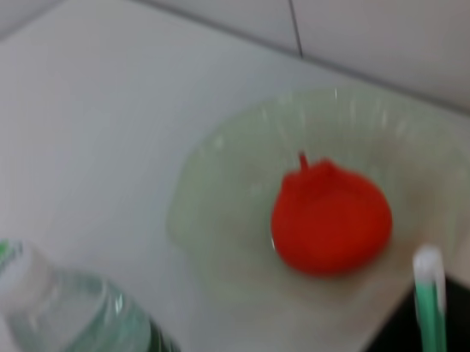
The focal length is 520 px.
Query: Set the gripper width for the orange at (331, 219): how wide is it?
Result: around 79 mm
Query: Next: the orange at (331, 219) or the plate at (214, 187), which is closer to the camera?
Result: the orange
